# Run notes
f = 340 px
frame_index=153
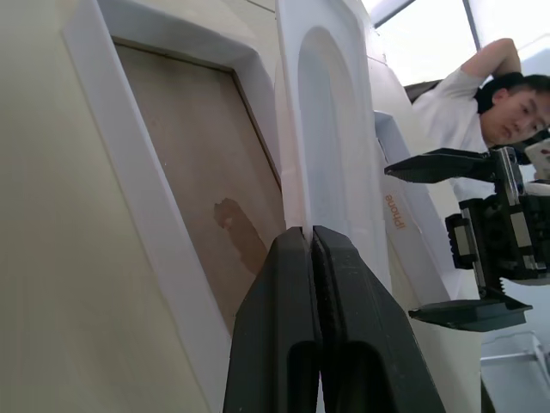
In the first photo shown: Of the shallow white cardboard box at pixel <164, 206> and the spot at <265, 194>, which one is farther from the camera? the spot at <265, 194>
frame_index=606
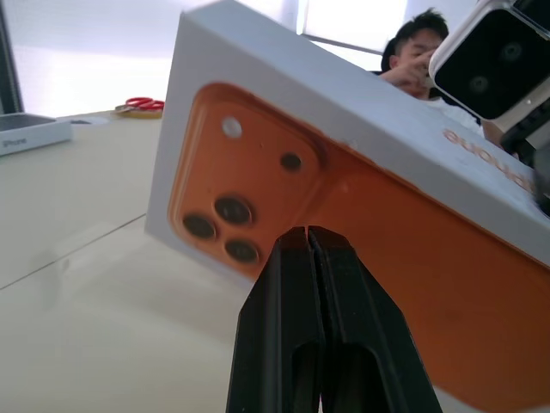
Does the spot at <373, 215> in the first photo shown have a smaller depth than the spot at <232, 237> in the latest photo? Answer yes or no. no
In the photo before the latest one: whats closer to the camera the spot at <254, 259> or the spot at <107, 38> the spot at <107, 38>
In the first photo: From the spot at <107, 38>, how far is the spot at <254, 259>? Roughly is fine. 11 centimetres
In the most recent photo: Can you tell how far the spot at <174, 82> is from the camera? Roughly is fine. 10 centimetres
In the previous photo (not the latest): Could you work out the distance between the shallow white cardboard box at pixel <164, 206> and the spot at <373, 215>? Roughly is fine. 10 centimetres
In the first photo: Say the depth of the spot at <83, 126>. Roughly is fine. 12 centimetres
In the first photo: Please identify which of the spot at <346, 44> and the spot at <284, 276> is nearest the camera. the spot at <284, 276>
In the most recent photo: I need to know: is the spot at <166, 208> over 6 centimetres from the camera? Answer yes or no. yes
